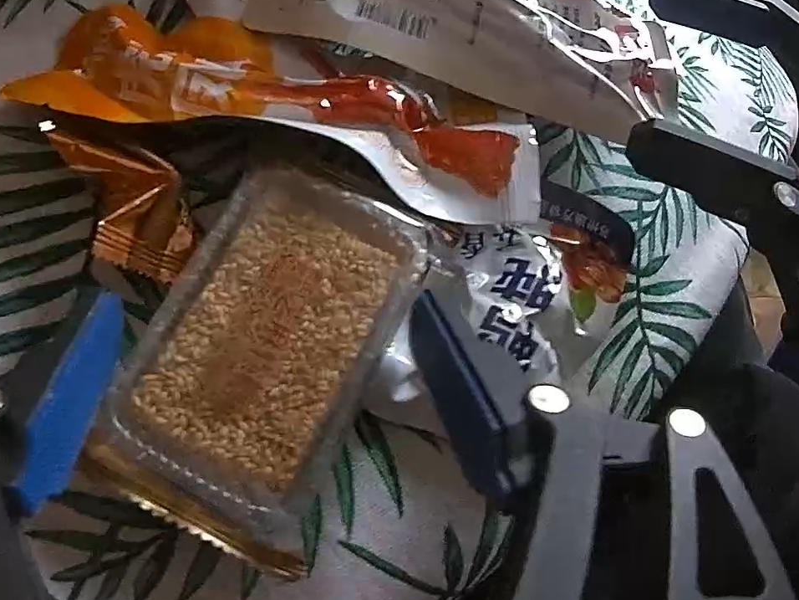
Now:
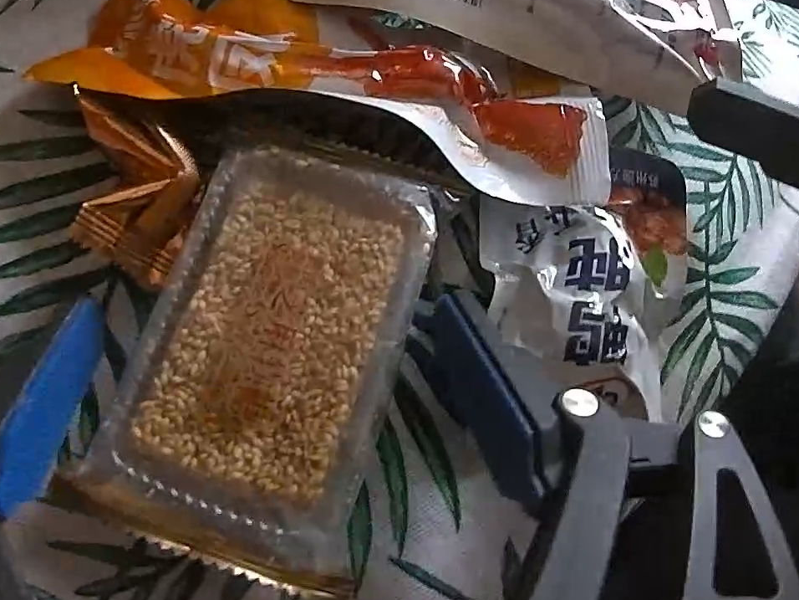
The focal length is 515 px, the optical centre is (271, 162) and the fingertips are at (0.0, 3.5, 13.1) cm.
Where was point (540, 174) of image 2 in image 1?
[472, 195]
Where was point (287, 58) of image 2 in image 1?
[242, 85]
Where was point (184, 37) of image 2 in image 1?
[149, 63]
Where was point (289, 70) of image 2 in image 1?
[244, 97]
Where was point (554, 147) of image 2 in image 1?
[487, 171]
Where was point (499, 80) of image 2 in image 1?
[440, 108]
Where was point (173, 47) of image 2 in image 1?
[138, 72]
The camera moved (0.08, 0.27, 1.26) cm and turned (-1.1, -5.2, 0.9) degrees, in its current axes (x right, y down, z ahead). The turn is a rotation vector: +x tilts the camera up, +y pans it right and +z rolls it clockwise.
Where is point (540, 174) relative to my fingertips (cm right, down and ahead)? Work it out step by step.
Match in image 1: (472, 195)
Lens distortion: too large to triangulate
Depth by eye ≈ 11.8 cm
Right of the camera ≈ 6.8 cm
Down from the camera ≈ 0.3 cm
From the fingertips = (right, down, depth) − fingertips = (6.8, 0.3, 11.8) − (0.0, 3.5, 13.1) = (6.8, -3.2, -1.3) cm
Between the fingers? no
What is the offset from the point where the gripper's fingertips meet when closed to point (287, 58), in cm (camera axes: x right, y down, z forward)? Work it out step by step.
Match in image 1: (242, 85)
Lens distortion: small
With the camera's turn undone = (242, 85) rotated by (1.1, 5.2, -0.9) degrees = (287, 75)
Disparity in y = 75 − 58 = 17 px
Pixels from centre = 75 − 162 = -87 px
Depth = (focal length × move down − pixels from centre × move ahead) / disparity = (515 × 0.27 − (-87) × 1.26) / 17 = (139.05 − (-109.62)) / 17 = 248.67 / 17 = 14.6 cm
Right of the camera = (x − centre x) × depth / focal length = (287 − 271) × 14.6 / 515 = 0.5 cm
Down from the camera = (y − centre y) × depth / focal length = (58 − 162) × 14.6 / 515 = -2.9 cm
From the fingertips = (right, down, depth) − fingertips = (0.5, -2.9, 14.6) − (0.0, 3.5, 13.1) = (0.5, -6.4, 1.5) cm
Between the fingers? no
